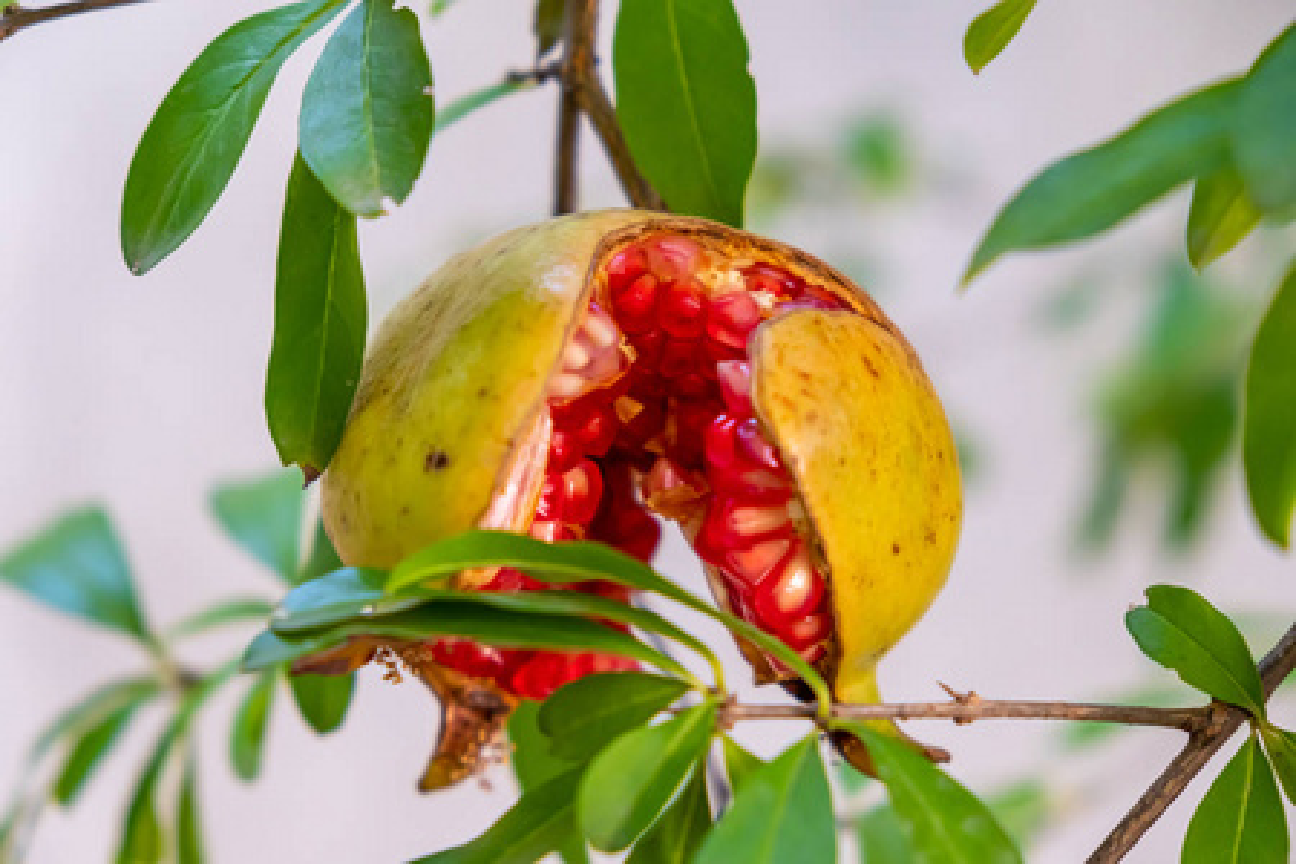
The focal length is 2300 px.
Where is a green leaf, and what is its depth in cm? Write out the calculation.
Pixel: (577, 571)
Edges: (404, 560), (830, 692)
Size in pixels = √((830 - 404)² + (692 - 560)²) = 446 px
Real size ≈ 5.7 cm
Distance = focal length × real size / size in pixels = 2300 × 5.7 / 446 = 29.4 cm
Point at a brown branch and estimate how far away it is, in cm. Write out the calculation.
Pixel: (974, 712)
Edges: (727, 712), (1205, 712)
Size in pixels = 1205 - 727 = 478 px
Real size ≈ 6.3 cm
Distance = focal length × real size / size in pixels = 2300 × 6.3 / 478 = 30.3 cm
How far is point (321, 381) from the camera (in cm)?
33.1
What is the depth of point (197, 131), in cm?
33.9
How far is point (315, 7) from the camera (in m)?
0.34
